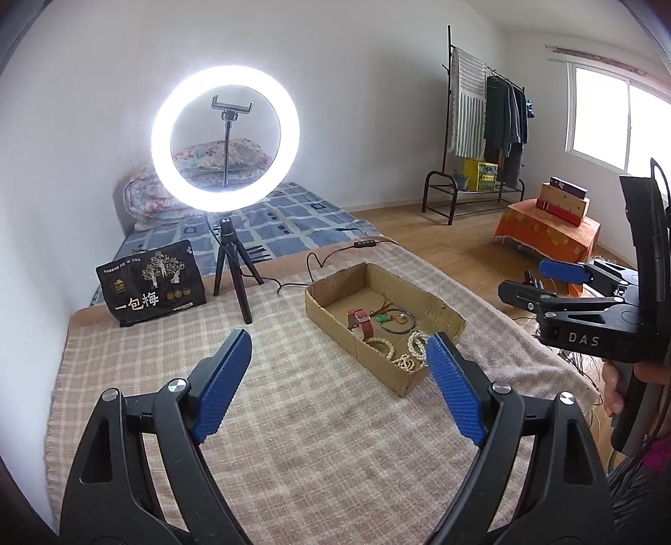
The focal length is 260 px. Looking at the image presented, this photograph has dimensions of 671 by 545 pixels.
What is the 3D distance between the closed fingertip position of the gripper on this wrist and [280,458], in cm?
24.9

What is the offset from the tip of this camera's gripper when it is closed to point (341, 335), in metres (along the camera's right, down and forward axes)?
(0.008, 0.080, 0.276)

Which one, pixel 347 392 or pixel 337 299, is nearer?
pixel 347 392

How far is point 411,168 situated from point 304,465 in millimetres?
2278

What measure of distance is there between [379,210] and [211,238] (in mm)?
1540

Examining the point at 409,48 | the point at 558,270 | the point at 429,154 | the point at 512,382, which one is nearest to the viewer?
the point at 558,270

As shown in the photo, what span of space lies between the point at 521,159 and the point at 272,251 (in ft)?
8.122

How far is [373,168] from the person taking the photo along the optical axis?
1.955 meters

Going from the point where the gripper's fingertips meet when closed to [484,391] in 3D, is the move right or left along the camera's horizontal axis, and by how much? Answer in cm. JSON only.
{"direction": "right", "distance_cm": 5.3}

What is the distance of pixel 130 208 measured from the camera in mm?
837

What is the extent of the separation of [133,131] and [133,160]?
0.191 metres

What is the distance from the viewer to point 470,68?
1.438 meters

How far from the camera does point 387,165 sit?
199.9 centimetres

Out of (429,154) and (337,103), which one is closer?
(337,103)

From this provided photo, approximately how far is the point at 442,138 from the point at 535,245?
137.4cm

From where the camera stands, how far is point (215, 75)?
0.287 metres

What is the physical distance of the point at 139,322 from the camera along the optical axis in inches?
17.22

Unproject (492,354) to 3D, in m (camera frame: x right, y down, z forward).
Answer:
(0.289, 0.166, 0.394)

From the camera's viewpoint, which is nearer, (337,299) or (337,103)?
(337,299)

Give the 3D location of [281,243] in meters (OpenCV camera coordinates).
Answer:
(-0.175, -0.067, 0.816)

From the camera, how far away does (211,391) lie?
0.231 ft

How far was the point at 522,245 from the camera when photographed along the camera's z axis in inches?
55.77

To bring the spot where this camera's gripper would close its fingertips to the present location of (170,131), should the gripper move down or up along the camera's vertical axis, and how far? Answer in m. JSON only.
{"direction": "up", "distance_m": 0.245}

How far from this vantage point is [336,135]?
168.5cm

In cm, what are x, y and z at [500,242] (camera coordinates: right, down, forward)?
(118.5, -15.9, 159.2)

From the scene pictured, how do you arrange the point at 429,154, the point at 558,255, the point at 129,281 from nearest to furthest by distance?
the point at 129,281
the point at 558,255
the point at 429,154

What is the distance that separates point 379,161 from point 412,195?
503mm
